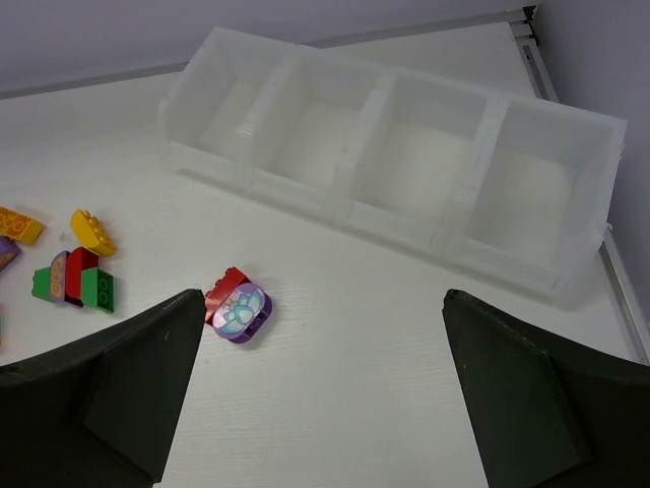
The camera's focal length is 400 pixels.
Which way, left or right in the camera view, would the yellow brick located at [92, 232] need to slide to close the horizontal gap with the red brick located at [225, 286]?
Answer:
right
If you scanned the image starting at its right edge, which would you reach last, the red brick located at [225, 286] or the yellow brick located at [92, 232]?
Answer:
the yellow brick
